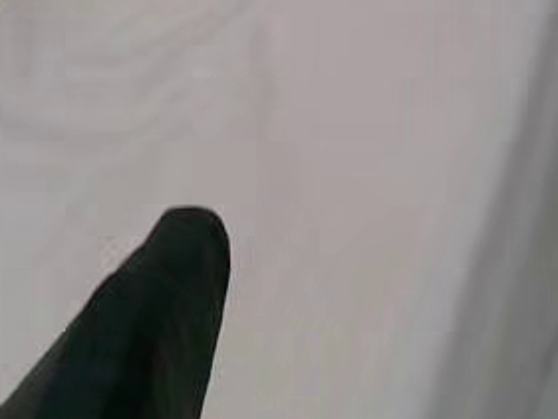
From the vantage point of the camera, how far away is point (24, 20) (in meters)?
0.479

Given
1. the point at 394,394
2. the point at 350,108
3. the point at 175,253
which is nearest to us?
the point at 175,253

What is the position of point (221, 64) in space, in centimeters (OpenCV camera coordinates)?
(-3.0, -7.7, 43.0)

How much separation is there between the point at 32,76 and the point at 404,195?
220 mm

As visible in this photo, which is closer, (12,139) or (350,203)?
(350,203)

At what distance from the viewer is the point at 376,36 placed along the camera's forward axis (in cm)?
41.6

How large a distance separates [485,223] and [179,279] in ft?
0.951

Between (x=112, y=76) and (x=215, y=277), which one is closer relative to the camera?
(x=215, y=277)

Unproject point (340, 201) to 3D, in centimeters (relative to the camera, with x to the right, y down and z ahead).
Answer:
(2.9, -0.4, 38.2)

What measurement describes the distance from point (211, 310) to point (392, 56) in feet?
1.068

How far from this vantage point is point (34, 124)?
443mm

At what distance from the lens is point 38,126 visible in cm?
44.1

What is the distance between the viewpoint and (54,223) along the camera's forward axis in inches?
16.23

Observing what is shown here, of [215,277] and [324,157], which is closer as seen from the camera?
[215,277]

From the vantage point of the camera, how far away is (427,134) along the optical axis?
15.27 inches

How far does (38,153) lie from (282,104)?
0.422 ft

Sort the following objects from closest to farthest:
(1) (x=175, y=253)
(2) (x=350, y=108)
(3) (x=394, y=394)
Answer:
(1) (x=175, y=253), (3) (x=394, y=394), (2) (x=350, y=108)

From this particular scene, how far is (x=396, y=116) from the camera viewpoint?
395 mm

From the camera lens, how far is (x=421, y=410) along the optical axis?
33.5cm

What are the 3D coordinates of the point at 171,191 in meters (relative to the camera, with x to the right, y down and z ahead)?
(-0.051, -0.009, 0.404)

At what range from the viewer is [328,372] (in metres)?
0.352

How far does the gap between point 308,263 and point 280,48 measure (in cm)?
12.2

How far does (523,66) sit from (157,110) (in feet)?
0.624
